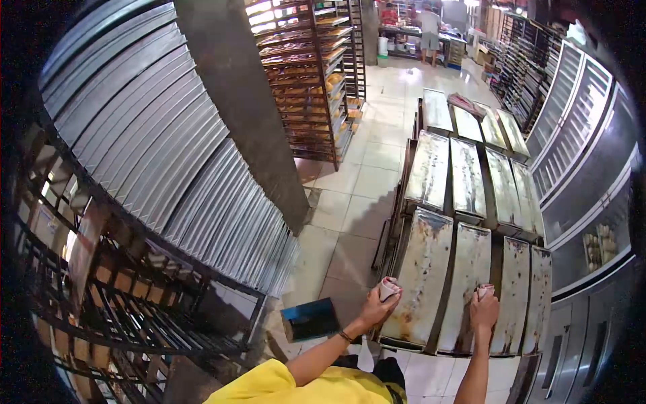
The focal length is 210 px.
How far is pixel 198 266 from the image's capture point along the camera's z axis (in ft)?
4.861

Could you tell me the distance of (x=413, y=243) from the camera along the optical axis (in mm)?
570

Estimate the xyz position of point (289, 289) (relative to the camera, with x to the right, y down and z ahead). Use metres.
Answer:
(-0.282, 0.607, 1.414)

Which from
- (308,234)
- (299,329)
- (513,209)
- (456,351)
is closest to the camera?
(456,351)

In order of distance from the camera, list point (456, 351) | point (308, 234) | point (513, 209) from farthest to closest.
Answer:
point (308, 234) > point (513, 209) > point (456, 351)

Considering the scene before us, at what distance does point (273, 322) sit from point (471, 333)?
1.313 meters

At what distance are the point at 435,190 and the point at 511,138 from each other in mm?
703

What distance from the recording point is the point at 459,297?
467 millimetres

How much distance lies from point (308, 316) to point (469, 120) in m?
1.629

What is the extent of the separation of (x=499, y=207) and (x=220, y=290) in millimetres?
1954

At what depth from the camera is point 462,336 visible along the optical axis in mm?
403

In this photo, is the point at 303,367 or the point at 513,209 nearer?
the point at 303,367

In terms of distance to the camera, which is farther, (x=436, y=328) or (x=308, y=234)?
(x=308, y=234)

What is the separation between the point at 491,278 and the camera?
2.091 feet

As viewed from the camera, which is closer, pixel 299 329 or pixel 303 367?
pixel 303 367

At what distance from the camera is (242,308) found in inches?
55.49

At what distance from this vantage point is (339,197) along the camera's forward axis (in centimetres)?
194.3

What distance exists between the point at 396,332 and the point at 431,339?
0.111 meters

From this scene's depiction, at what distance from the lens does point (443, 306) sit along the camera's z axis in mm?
468

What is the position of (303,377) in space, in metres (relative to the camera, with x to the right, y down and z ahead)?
(-0.060, 0.424, 0.380)

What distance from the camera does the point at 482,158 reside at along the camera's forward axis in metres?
0.727

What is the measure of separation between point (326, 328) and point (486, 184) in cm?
144.6

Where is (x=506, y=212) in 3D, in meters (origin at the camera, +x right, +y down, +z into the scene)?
(0.673, 0.022, 0.564)
